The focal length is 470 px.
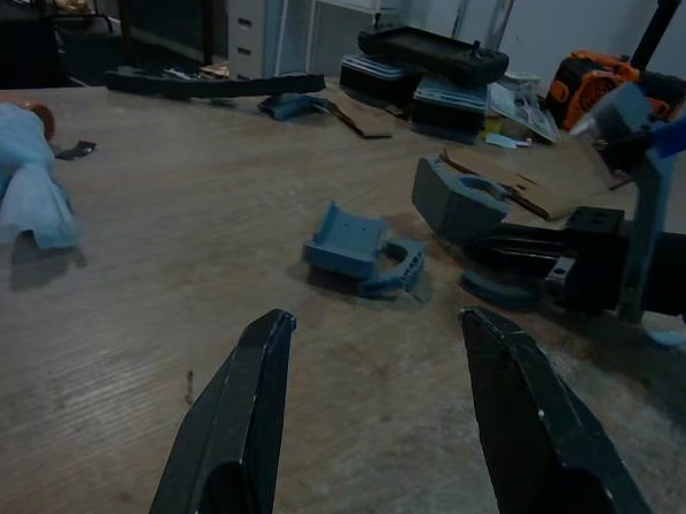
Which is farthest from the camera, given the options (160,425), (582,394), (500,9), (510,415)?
(500,9)

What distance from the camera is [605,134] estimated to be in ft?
0.765

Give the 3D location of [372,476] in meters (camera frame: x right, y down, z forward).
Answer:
(0.013, 0.093, 0.198)

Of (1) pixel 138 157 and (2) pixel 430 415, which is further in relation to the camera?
(1) pixel 138 157

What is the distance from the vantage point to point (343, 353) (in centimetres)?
25.3

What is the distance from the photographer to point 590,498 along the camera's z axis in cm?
6.4

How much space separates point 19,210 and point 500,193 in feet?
1.240

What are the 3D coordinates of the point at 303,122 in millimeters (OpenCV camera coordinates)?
(-44, -153, 539)

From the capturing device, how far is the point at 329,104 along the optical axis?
0.577 metres

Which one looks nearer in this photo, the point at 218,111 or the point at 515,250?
the point at 515,250

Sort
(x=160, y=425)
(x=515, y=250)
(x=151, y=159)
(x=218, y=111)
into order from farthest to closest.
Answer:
(x=218, y=111) → (x=151, y=159) → (x=515, y=250) → (x=160, y=425)

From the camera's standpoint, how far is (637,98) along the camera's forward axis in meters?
0.239

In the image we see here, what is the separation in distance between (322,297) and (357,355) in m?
0.049

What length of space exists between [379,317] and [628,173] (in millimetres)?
150

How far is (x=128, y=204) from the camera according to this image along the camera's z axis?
344mm

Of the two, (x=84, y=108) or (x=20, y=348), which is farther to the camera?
(x=84, y=108)

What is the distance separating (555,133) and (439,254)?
0.394 m

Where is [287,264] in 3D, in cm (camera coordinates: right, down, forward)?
(-3.6, 0.5, 31.1)

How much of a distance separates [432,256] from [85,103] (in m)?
0.400

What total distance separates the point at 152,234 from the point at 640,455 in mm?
309

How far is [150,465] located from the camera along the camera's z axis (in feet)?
0.617

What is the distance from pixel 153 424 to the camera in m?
0.203

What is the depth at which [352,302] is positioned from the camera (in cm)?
28.8
